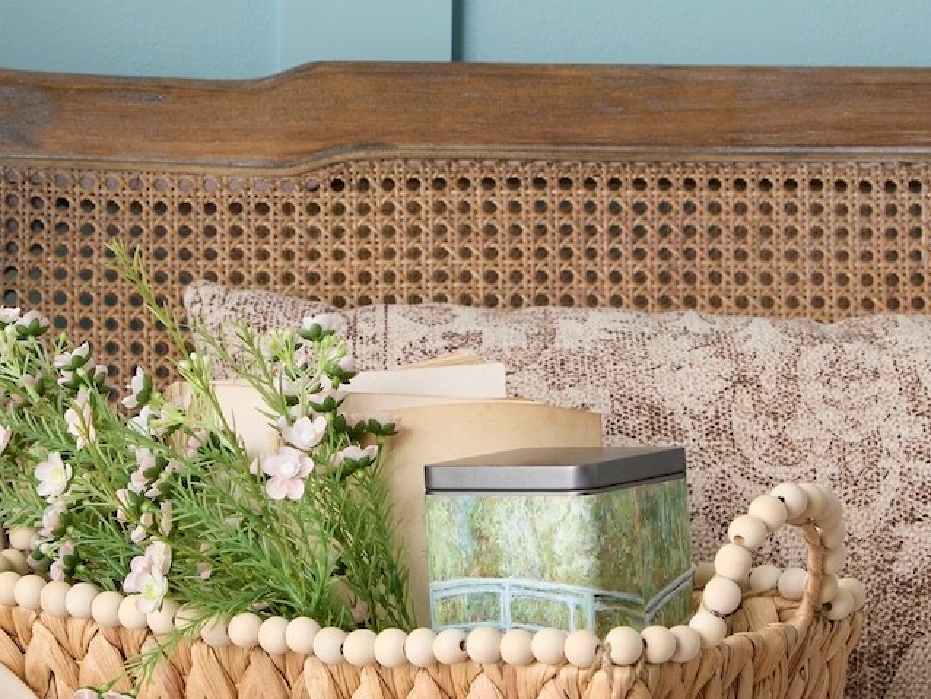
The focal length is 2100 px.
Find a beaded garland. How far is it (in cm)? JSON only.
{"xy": [476, 644], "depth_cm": 91.1}
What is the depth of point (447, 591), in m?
0.95
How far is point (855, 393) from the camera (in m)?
1.33
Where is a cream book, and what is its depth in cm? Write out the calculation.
Position in the image: (428, 434)
Edge pixels: (241, 437), (600, 431)
Size in pixels = sqrt((600 - 241)^2 + (437 - 431)^2) = 359 px
Physical size: about 17.5 cm
Distance = focal length * physical size / size in pixels = 2100 * 17.5 / 359 = 102.4 cm
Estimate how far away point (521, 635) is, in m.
0.91
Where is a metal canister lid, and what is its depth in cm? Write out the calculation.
Position in the image: (558, 470)
Edge pixels: (423, 479), (686, 461)
Size in pixels = sqrt((686 - 423)^2 + (479 - 461)^2) = 264 px
Physical size: about 11.7 cm
Distance = focal length * physical size / size in pixels = 2100 * 11.7 / 264 = 93.1 cm
